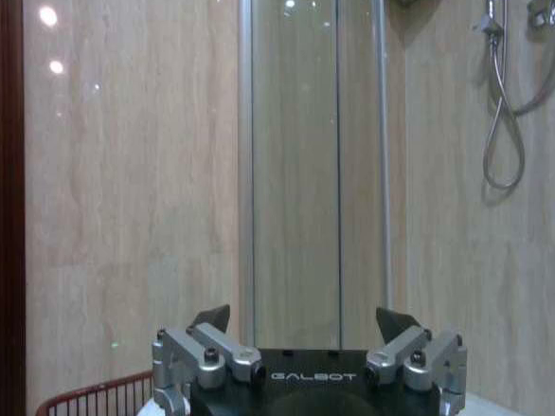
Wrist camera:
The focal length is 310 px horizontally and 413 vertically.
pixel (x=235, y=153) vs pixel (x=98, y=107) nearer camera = Pixel (x=98, y=107)
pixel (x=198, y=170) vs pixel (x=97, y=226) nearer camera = Pixel (x=97, y=226)
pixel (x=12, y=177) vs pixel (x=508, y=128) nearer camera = Pixel (x=12, y=177)
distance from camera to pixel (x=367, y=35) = 63cm
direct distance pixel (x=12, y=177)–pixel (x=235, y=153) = 50cm
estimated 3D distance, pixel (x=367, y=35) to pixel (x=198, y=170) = 50cm
